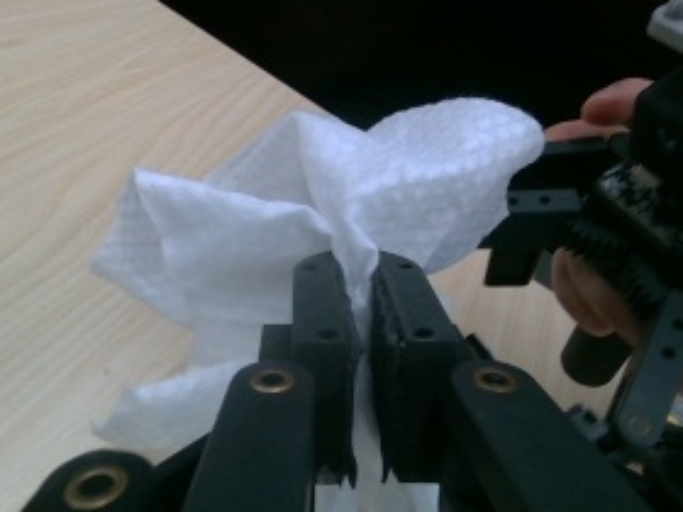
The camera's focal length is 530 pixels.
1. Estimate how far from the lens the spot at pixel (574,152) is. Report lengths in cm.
The spot at pixel (574,152) sits about 18.4 cm away.
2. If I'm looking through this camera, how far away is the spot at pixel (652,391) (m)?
About 0.138 m from the camera.
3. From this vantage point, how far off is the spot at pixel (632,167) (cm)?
Depth: 17.3 cm.
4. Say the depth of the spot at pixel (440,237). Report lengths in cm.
11.4 cm or so.
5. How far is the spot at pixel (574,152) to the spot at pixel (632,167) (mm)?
Best guess: 19 mm.
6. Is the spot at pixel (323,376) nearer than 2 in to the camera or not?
no
